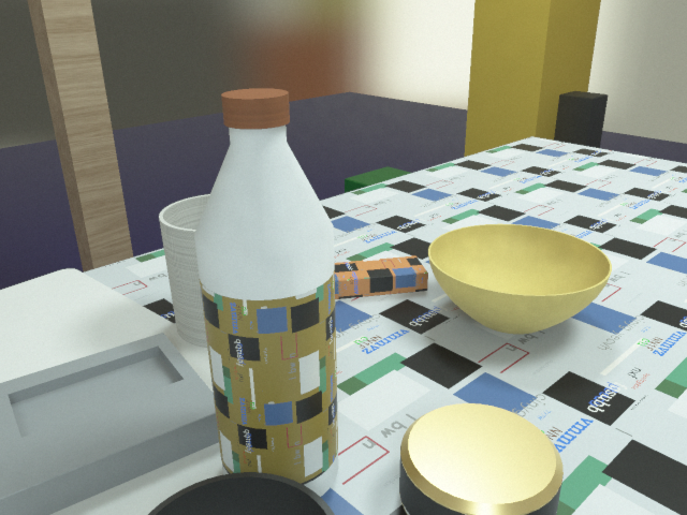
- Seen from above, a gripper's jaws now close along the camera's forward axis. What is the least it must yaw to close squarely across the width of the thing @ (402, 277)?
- ~10 degrees
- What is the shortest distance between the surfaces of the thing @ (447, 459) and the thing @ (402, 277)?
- ~20.5 centimetres
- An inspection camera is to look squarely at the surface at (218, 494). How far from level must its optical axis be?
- ~8 degrees
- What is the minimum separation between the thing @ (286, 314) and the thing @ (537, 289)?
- ~14.9 centimetres
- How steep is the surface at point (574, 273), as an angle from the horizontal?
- ~55 degrees
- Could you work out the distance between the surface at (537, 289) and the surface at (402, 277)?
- ~12.1 centimetres
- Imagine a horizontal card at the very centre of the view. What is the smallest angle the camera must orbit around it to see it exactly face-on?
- ~66 degrees
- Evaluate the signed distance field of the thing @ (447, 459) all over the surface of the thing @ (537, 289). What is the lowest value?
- ~10.4 centimetres
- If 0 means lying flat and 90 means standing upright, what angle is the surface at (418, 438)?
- ~0 degrees
